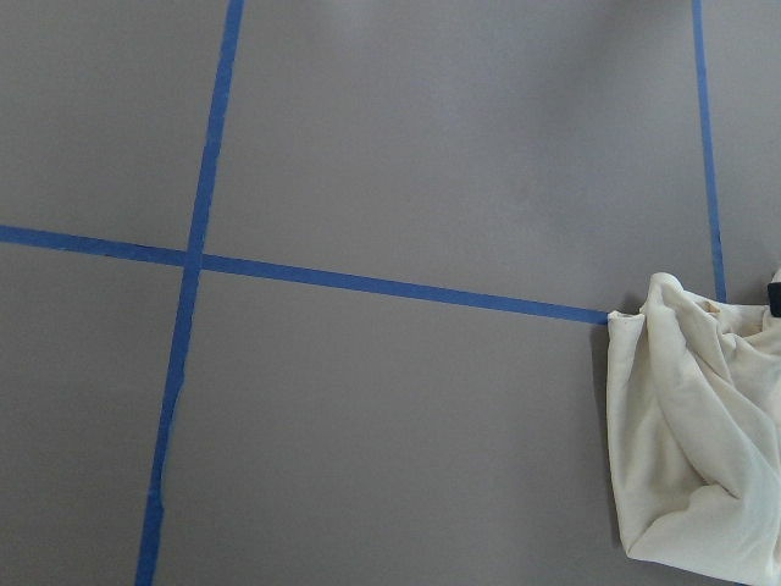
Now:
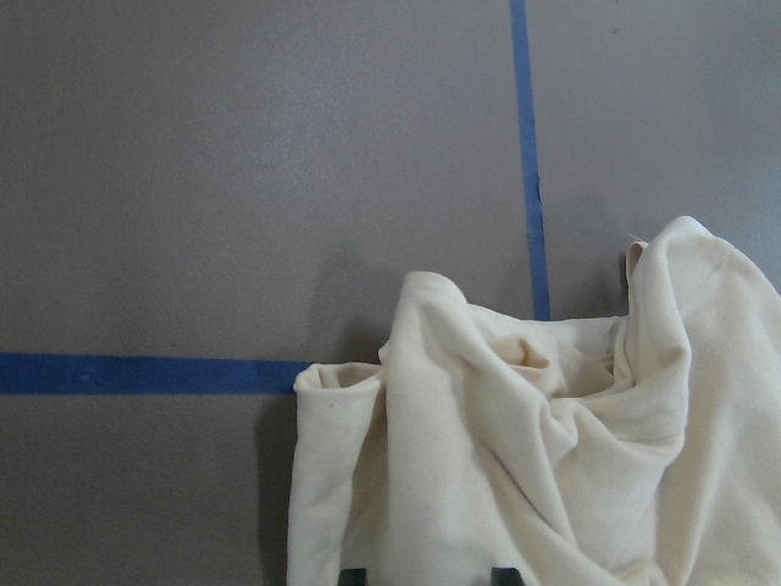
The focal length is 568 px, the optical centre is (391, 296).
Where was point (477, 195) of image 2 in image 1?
[684, 241]
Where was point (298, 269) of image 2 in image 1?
[603, 274]
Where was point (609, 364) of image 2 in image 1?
[760, 327]
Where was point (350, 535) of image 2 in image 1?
[629, 382]
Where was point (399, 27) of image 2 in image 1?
[643, 163]
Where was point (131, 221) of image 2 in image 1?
[545, 255]
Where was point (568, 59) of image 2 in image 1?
[738, 163]
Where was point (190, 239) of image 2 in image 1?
[564, 262]
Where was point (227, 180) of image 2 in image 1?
[575, 238]
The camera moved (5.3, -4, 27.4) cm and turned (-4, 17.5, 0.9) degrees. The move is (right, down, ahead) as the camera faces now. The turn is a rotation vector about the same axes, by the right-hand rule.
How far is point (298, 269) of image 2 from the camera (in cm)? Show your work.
Same point in image 1: (603, 274)
Lens distortion: small
Without the rotation = (603, 274) rotated by (4, -17.5, -0.9) degrees = (420, 235)
Parallax in x = 420 - 298 = 122 px
Pixels from centre = 420 - 391 = 29 px
Depth = (focal length × move right - pixels from centre × move ahead) / parallax = (568 × 5.3 - 29 × 27.4) / 122 = (3010.4 - 794.6) / 122 = 2215.8 / 122 = 18.2 cm
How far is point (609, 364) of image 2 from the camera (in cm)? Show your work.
Same point in image 1: (760, 327)
Lens distortion: small
Without the rotation = (760, 327) rotated by (4, -17.5, -0.9) degrees = (548, 282)
Parallax in y = 282 - 364 = -82 px
Pixels from centre = 282 - 296 = -14 px
Depth = (focal length × move down - pixels from centre × move ahead) / parallax = (568 × (-4) - (-14) × 27.4) / (-82) = (-2272 - (-383.6)) / (-82) = -1888.4 / (-82) = 23.0 cm
